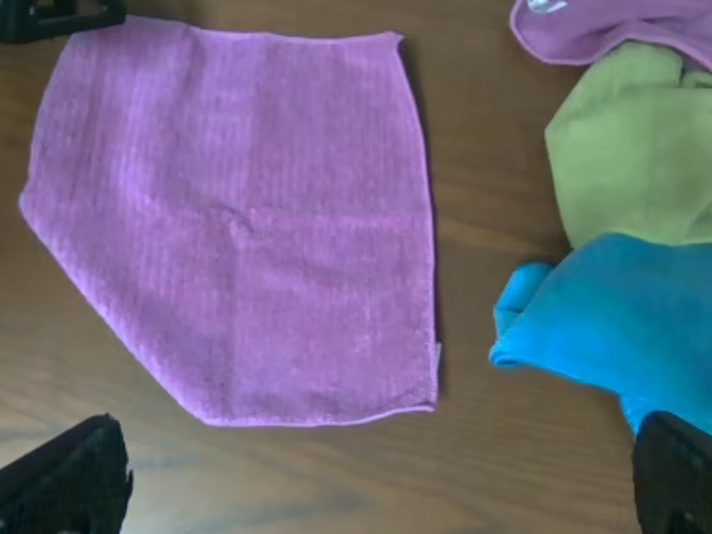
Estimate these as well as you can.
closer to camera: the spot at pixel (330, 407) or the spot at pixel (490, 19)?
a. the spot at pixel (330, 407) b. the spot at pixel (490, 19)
a.
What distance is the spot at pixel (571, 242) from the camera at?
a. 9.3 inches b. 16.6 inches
b.
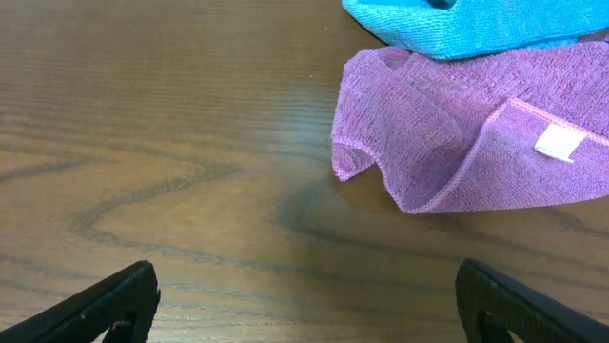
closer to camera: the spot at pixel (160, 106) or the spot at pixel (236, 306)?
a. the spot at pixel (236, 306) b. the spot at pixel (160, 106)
a.
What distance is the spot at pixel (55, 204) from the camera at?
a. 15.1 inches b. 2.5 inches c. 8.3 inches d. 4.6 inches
c.
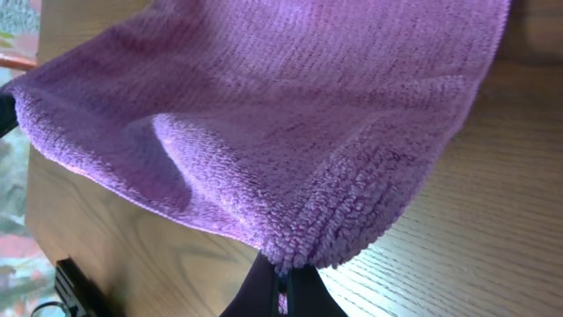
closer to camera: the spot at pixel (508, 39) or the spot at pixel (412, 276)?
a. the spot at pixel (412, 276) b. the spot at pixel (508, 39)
b.
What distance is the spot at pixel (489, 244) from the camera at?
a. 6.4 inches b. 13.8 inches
a.
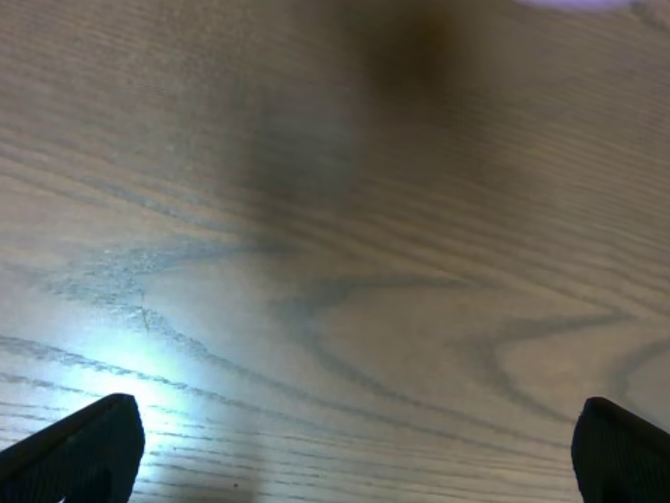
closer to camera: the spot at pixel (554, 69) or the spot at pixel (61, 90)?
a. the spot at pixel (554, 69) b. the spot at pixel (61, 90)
b.
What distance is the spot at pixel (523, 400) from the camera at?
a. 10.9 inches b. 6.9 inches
a.
